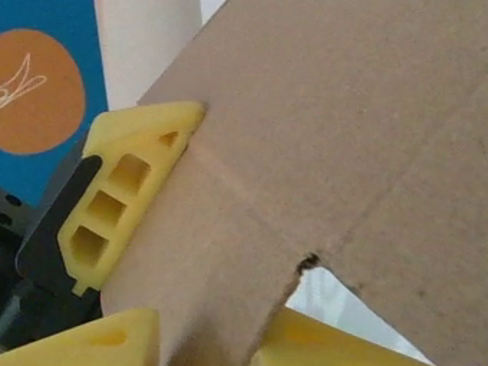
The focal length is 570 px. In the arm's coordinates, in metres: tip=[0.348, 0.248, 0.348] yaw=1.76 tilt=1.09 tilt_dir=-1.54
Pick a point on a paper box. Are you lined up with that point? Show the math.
Paper box: at (455, 116)
Where the gripper would land, going straight down: (200, 330)
Gap right in the picture ≈ 0.021 m
Gap up in the picture ≈ 0.040 m
Picture right, in the arm's axes = (cos(yaw), sin(yaw)) = (cos(1.76), sin(1.76)) = (-0.188, 0.982)
Picture up, in the arm's axes = (-sin(yaw), cos(yaw)) = (-0.982, -0.188)
Move = gap right × picture right + gap up × picture up = 0.021 × (-0.188, 0.982) + 0.040 × (-0.982, -0.188) = (-0.043, 0.013) m
Target = tip + move = (0.348, 0.248) + (-0.043, 0.013) = (0.305, 0.261) m
Distance to move = √((-0.043)² + 0.013²) = 0.045 m
Lined up (within 0.02 m)? 0.045 ≥ 0.02, so no
